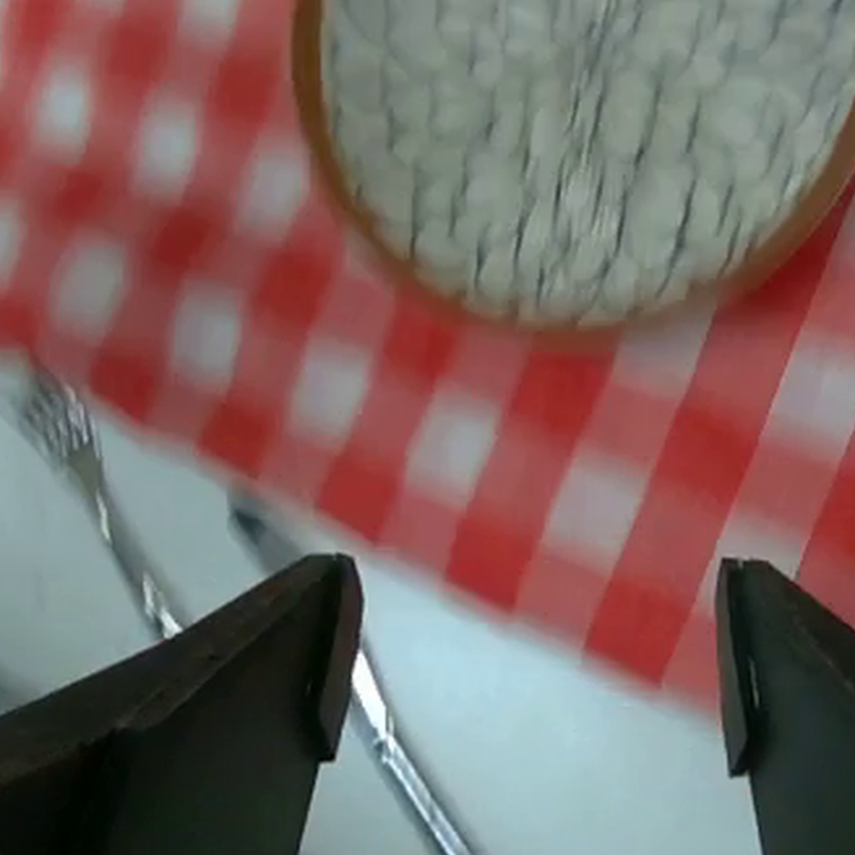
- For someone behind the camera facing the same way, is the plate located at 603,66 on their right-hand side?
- Yes
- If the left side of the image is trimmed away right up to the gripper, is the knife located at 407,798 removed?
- Yes
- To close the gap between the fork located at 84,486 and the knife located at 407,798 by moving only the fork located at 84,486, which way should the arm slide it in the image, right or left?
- Right
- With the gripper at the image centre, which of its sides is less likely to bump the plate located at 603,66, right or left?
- Left
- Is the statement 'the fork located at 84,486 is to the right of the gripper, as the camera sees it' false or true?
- False
